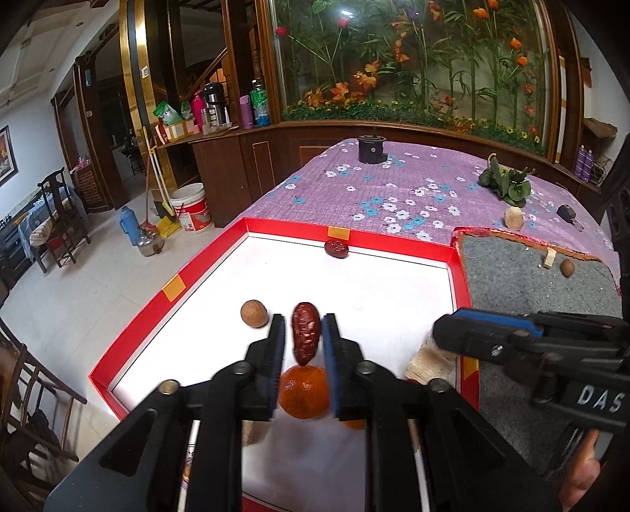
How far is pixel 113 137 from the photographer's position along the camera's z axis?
3.09 meters

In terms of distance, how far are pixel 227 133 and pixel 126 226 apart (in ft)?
3.99

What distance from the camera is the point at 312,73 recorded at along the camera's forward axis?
3.805 feet

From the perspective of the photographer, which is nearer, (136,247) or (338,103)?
(338,103)

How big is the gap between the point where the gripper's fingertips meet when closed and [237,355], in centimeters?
8.0

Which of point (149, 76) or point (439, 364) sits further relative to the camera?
point (149, 76)

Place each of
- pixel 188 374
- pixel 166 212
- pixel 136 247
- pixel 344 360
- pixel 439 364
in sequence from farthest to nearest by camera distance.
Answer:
pixel 166 212 → pixel 136 247 → pixel 188 374 → pixel 439 364 → pixel 344 360

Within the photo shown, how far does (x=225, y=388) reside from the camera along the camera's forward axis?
0.07m

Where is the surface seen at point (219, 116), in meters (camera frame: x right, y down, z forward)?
(-0.620, -1.055, 1.516)

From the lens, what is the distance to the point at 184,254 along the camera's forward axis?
1645 millimetres

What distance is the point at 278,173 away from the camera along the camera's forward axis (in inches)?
61.71

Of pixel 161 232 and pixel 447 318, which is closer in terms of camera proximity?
pixel 447 318

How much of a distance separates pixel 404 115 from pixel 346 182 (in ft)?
3.63

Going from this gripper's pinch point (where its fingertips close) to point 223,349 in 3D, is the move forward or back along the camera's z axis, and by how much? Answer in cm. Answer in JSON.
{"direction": "forward", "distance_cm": 5.0}

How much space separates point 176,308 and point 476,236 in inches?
14.63

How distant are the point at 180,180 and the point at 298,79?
1.33m

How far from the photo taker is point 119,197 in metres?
2.79

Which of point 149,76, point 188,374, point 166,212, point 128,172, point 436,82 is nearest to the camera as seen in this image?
point 188,374

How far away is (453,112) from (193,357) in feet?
5.18

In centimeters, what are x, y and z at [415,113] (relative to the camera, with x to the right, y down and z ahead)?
(65.3, -84.2, 111.7)

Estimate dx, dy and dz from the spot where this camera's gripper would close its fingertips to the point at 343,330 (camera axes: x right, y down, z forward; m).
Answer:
(0.034, 0.024, 0.060)

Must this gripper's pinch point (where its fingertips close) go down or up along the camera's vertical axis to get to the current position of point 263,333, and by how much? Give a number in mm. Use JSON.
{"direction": "down", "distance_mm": 27}

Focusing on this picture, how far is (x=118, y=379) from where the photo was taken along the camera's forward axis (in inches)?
5.71

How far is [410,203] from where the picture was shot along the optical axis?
14.47 inches

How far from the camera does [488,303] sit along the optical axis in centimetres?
18.9

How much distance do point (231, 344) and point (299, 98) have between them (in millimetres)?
1553

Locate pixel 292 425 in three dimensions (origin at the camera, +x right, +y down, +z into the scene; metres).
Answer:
(-0.006, 0.106, 0.128)
